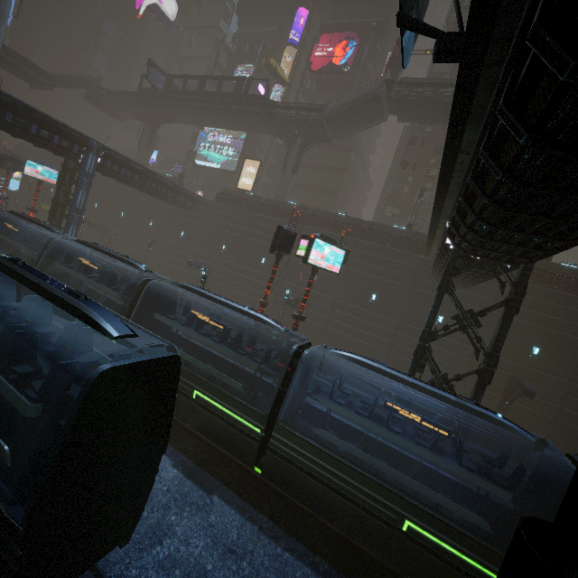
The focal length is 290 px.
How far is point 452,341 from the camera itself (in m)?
23.6

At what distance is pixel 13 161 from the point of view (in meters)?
29.9

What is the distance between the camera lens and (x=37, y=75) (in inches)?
1459

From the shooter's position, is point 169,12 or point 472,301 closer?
point 472,301

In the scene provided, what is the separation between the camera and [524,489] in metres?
9.33

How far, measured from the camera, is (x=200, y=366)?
39.0 feet

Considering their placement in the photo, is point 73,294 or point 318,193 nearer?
point 73,294

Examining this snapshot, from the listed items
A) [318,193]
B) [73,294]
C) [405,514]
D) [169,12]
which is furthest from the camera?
[169,12]

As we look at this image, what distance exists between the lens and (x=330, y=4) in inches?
1641

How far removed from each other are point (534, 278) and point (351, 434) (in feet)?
67.8

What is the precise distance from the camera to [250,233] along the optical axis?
31891mm

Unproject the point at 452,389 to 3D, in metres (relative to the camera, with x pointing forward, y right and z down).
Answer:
(12.05, 6.80, 4.20)

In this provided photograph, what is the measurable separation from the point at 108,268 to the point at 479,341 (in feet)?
63.5

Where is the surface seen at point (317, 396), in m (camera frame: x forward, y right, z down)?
(10.50, 1.03, 3.92)

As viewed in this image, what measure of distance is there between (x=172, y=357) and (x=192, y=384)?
6245 millimetres

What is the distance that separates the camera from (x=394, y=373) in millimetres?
9773

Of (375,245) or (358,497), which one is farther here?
(375,245)

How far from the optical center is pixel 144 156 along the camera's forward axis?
45.7 metres

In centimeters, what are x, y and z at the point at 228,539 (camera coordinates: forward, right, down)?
(882, -186, 765)

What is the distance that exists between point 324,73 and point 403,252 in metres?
33.4

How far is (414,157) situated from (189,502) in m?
38.9

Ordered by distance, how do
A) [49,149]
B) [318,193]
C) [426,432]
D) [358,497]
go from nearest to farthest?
[358,497], [426,432], [49,149], [318,193]

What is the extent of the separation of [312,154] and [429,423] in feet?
132
